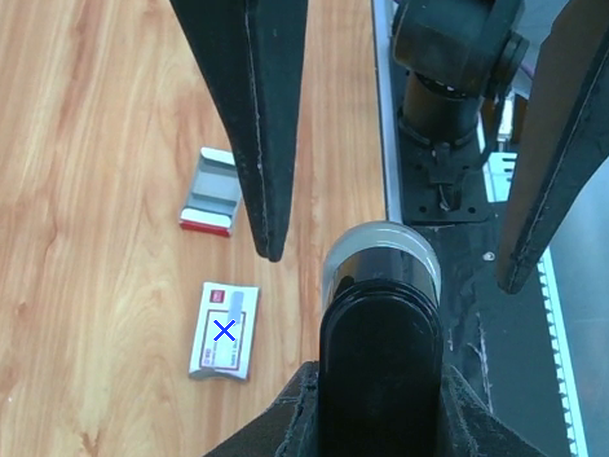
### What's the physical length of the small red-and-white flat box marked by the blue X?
2.5 inches.

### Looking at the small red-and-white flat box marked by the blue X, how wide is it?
1.6 inches.

